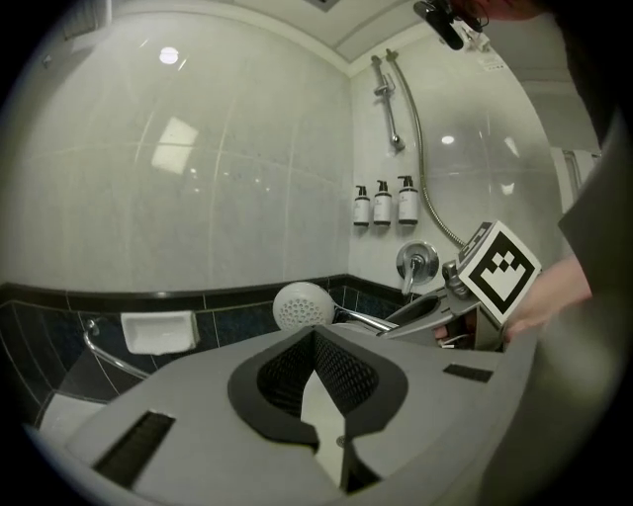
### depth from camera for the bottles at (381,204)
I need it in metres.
roughly 0.486 m

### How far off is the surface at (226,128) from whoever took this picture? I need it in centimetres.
roughly 33.7 cm

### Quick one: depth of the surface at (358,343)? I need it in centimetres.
roughly 7.5 cm

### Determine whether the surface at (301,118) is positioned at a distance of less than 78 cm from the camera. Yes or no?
yes

